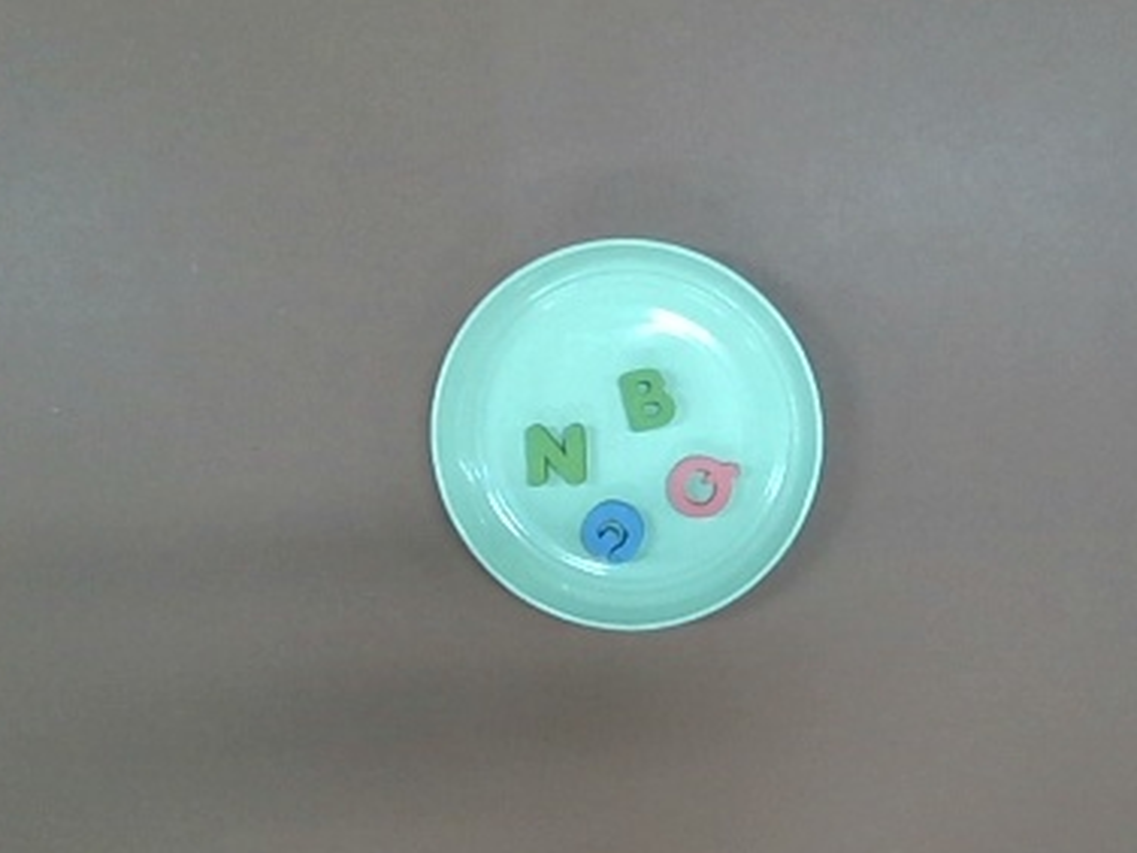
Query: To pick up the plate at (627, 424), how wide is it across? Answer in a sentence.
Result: The real-world width of the plate at (627, 424) is close to 19.8 cm.
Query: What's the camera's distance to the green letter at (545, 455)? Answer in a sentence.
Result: The green letter at (545, 455) appears at a camera distance of 61.4 cm.
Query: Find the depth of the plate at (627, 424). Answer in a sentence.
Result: In this image, the depth of the plate at (627, 424) is roughly 61.3 cm.
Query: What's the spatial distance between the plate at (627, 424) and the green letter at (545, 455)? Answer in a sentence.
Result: The real-world distance between the plate at (627, 424) and the green letter at (545, 455) is approximately 4.6 cm.
